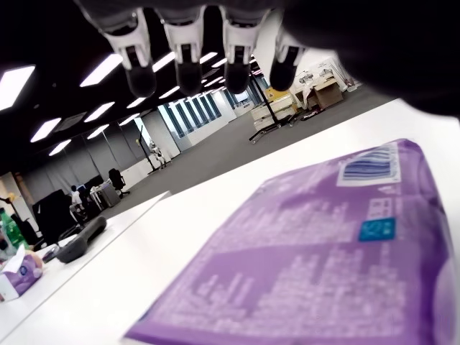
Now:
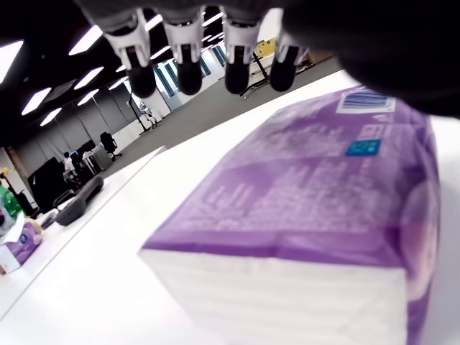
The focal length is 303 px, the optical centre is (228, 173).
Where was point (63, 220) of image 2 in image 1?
[63, 257]
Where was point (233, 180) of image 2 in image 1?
[228, 269]
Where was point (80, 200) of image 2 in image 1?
[81, 239]
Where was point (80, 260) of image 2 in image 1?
[77, 302]
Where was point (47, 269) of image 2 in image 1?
[44, 305]
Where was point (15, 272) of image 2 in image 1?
[13, 302]
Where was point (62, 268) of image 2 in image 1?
[59, 307]
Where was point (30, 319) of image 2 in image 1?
out of view
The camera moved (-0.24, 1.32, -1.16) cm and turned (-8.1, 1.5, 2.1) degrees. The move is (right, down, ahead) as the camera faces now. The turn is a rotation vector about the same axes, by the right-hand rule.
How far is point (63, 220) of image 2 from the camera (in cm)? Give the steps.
Same point in image 1: (63, 257)
Lens distortion: too large to triangulate
Depth by eye ≈ 59.1 cm
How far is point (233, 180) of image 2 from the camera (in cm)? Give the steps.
Same point in image 1: (228, 269)
Lens distortion: small
Without the rotation = (228, 269) rotated by (8.1, -1.5, -2.1) degrees = (223, 224)
Disparity in y = 224 - 180 = 44 px
Pixels from centre = 224 - 173 = 51 px
Depth = (focal length × move down - pixels from centre × move ahead) / disparity = (303 × 1.32 - 51 × (-1.16)) / 44 = (399.96 - (-59.16)) / 44 = 459.12 / 44 = 10.4 cm
